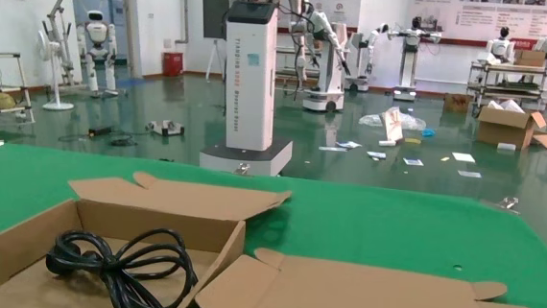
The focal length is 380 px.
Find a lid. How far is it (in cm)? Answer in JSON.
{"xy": [193, 199], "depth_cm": 63.6}
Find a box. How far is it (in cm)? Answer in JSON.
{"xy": [116, 208], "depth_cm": 51.5}
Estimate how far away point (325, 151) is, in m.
3.755
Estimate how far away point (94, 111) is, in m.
4.759
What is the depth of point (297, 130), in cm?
444.0
